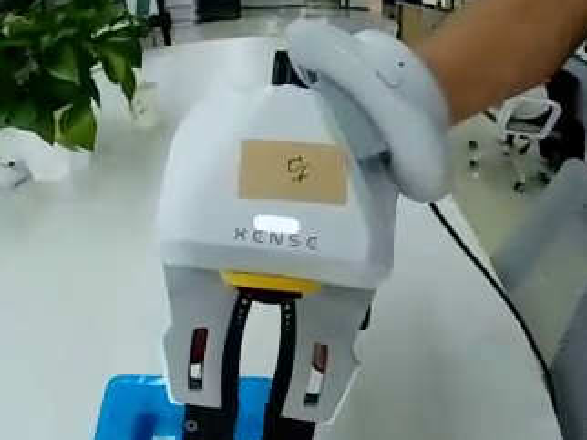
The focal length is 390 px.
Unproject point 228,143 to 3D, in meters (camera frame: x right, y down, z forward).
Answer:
(-0.015, -0.019, 0.093)

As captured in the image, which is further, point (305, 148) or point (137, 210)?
point (137, 210)

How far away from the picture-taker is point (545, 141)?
2.140m

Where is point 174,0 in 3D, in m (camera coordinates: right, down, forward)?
(-1.872, -3.895, 5.697)

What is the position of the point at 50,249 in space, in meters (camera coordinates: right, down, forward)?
(-0.311, 0.027, 0.425)

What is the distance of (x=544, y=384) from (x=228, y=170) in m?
0.354

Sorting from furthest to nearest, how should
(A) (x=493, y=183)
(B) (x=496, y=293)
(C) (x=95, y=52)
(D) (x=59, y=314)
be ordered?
(A) (x=493, y=183)
(C) (x=95, y=52)
(B) (x=496, y=293)
(D) (x=59, y=314)

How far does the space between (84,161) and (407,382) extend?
610mm

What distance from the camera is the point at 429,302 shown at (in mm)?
364

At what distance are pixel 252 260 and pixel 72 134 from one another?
51.9 centimetres

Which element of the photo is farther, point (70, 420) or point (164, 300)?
point (164, 300)

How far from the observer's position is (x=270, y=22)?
562.2cm

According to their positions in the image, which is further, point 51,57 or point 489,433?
point 51,57

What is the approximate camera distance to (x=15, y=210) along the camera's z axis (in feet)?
1.662

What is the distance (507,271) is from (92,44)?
0.624m

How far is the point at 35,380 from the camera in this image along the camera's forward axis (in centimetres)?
27.2

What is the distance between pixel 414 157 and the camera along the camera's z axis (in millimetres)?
95

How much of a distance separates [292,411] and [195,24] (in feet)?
22.924

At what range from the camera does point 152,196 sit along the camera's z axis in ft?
1.687

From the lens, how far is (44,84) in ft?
1.436

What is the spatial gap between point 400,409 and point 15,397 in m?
0.340

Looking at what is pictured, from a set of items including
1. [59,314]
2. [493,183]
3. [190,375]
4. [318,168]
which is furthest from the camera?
[493,183]

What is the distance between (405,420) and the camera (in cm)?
26.2
